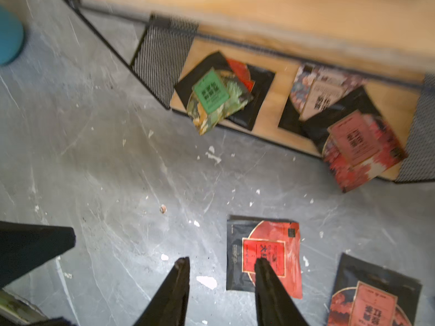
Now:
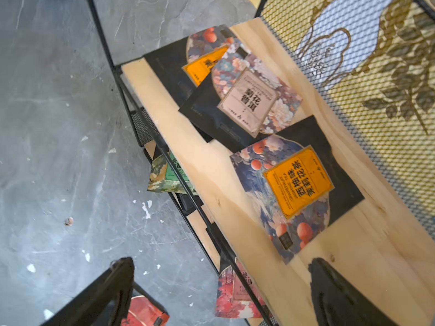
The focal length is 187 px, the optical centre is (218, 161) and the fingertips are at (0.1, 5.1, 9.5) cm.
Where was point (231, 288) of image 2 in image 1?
[343, 158]
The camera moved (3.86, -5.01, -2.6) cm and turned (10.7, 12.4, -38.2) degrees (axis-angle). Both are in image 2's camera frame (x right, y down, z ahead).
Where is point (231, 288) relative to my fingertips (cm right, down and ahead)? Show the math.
In image 1: (343, 158)
Lens distortion: small, but non-square pixels can throw off triangulation
Depth by eye ≈ 24.8 cm
Right of the camera ≈ 1.7 cm
Down from the camera ≈ 15.6 cm
Offset = (right, down, depth) - fingertips = (1.7, 15.6, 24.8) - (0.1, 5.1, 9.5) = (1.6, 10.5, 15.3) cm
Between the fingers? no
